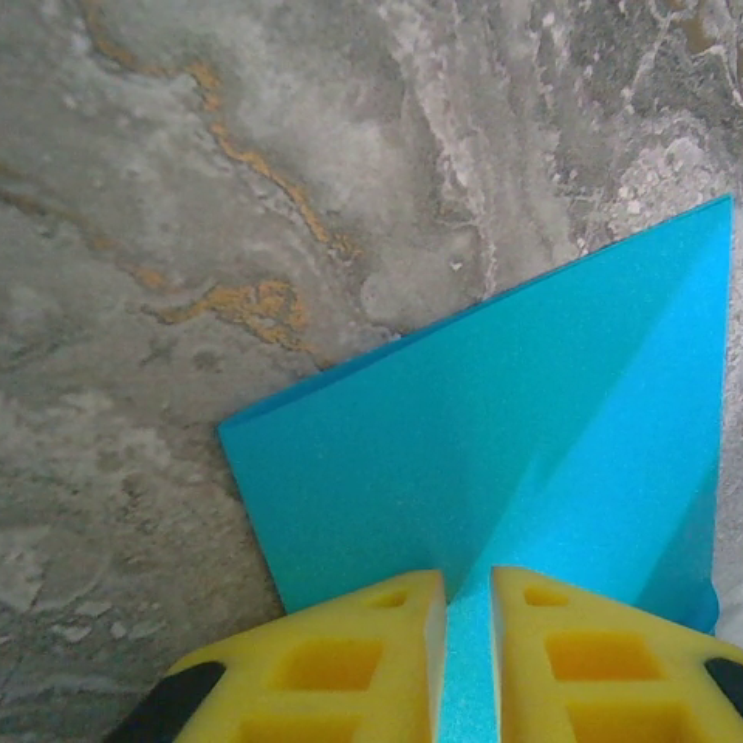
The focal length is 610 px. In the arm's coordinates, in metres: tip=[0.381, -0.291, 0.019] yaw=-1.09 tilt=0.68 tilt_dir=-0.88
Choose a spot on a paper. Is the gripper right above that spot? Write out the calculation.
Paper: at (553, 418)
Where the gripper would land: (452, 594)
Error right in the image ~ 0.020 m
Error up in the image ~ 0.025 m
Image right, in the arm's axes = (cos(yaw), sin(yaw)) = (cos(-1.09), sin(-1.09)) = (0.462, -0.887)
Image up, in the arm's axes = (-sin(yaw), cos(yaw)) = (0.887, 0.462)
Move = error right * image right + error up * image up = 0.020 * (0.462, -0.887) + 0.025 * (0.887, 0.462) = (0.031, -0.006) m
Target = tip + move = (0.381, -0.291) + (0.031, -0.006) = (0.412, -0.297) m
Length of the move = sqrt(0.031**2 + (-0.006)**2) = 0.032 m
Lined up (within 0.02 m)? 0.032 >= 0.02, so no
